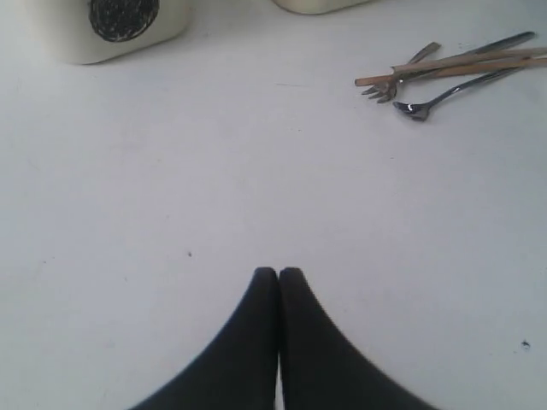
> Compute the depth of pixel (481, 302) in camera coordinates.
26.2 cm.
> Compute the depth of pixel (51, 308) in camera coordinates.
24.6 cm.
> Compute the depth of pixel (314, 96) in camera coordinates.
40.0 cm.
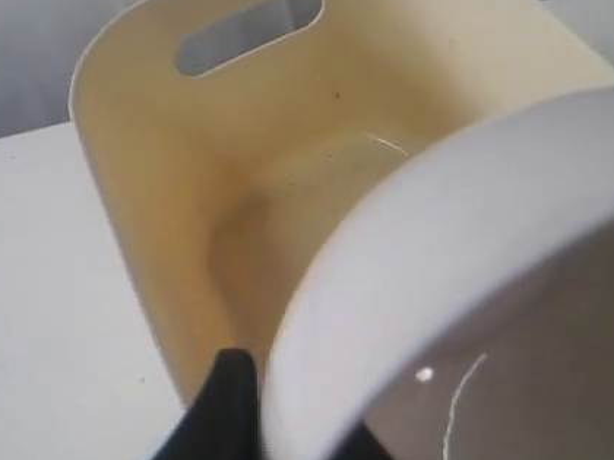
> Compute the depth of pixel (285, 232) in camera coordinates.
39.7 cm.
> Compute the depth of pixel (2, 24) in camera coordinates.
47.1 cm.
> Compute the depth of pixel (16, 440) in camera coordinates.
36.2 cm.
